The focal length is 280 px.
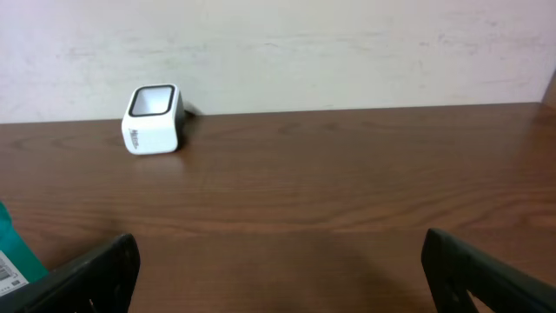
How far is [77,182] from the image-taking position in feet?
1.43

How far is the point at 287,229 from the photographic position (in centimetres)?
32.5

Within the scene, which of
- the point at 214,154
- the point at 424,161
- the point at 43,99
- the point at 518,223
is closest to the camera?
the point at 518,223

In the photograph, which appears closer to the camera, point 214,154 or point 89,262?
point 89,262

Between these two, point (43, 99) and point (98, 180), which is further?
point (43, 99)

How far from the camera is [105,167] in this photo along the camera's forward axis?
18.51 inches

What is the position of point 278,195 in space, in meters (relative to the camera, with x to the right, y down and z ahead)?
(0.004, 0.053, 0.378)

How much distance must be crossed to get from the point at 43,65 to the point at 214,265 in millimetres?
572

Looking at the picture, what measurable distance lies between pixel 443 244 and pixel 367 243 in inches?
9.04

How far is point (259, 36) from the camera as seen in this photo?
522 millimetres

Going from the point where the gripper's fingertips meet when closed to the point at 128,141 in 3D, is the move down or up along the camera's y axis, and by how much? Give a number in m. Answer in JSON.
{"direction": "up", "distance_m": 0.058}

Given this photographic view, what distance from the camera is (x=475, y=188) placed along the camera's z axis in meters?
0.36

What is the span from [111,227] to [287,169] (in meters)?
0.24

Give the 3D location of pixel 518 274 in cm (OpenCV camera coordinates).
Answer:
(5.7, 2.8, 6.6)

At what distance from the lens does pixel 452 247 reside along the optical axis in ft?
0.27

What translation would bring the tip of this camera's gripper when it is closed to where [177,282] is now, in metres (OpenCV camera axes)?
(-0.096, 0.090, 0.181)

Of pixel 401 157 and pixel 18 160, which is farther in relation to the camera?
pixel 18 160

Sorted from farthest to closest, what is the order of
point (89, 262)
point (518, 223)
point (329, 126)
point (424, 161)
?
1. point (329, 126)
2. point (424, 161)
3. point (518, 223)
4. point (89, 262)

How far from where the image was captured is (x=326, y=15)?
0.50 metres

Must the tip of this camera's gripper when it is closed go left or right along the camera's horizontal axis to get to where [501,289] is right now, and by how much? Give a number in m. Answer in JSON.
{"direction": "right", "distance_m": 0.052}

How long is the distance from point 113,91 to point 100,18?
0.14 metres

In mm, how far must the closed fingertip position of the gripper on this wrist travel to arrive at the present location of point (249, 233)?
237

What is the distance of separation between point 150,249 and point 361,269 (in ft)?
0.75

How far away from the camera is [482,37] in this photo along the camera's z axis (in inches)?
20.13

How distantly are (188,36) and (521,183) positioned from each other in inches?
22.55

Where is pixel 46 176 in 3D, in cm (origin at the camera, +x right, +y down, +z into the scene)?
(-37.3, 3.5, 45.5)

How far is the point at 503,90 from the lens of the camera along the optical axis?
1.841 ft
